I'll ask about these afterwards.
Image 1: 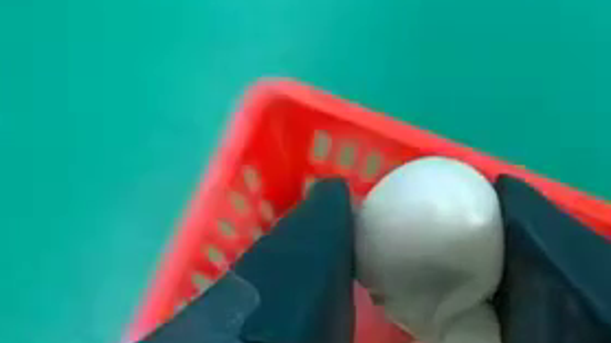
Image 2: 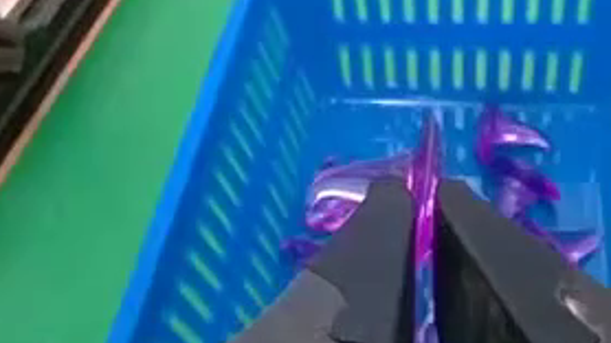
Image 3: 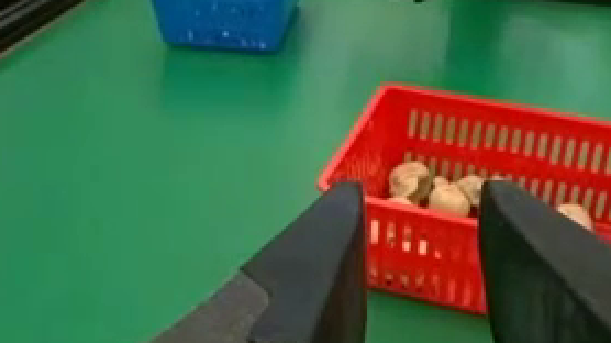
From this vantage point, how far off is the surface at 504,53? 57.0cm
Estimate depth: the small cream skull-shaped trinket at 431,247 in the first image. 9.2cm
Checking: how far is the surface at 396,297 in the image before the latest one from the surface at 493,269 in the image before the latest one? 1.2cm
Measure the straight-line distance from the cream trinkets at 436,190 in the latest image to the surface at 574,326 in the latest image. 29.1cm
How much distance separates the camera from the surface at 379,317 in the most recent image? 30.8cm
